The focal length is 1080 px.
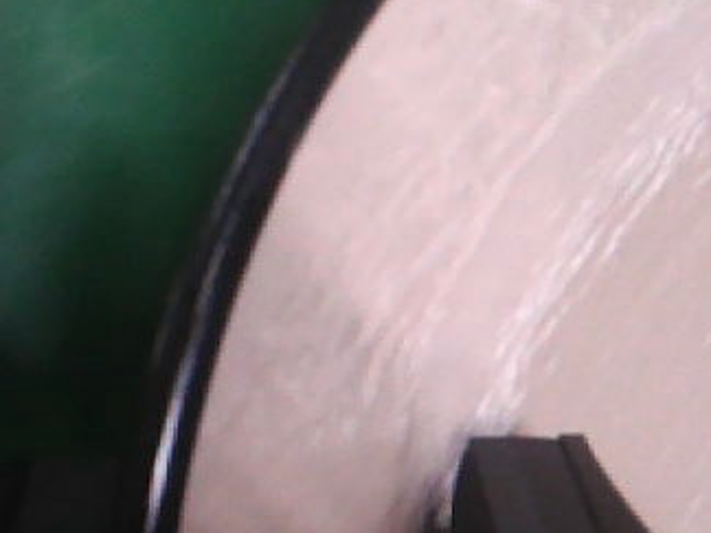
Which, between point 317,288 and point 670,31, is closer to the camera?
point 317,288

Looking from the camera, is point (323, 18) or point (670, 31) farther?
point (670, 31)

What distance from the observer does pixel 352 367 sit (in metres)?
0.107

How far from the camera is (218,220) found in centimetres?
10.0

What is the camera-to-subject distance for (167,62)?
118 mm

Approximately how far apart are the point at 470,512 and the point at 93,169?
0.173 ft

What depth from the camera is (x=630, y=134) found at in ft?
0.418

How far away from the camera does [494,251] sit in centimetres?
12.1

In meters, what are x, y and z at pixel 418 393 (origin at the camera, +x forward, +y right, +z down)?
(0.114, 0.007, 0.013)

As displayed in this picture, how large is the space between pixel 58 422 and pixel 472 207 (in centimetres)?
5.0

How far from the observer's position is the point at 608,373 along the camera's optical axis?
0.129 meters

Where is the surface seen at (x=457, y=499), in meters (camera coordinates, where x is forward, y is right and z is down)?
(0.107, 0.010, 0.023)

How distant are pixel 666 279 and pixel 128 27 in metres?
0.069

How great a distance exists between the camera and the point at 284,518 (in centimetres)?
10.2

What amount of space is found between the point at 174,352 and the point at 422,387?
1.15 inches

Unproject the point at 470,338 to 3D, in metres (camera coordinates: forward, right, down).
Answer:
(0.119, 0.013, 0.008)

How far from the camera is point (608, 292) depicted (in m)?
0.129

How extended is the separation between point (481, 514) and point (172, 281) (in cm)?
4.3

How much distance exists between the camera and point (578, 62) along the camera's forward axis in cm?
12.0

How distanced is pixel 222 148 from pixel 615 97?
0.045 metres

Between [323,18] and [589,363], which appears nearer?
[323,18]
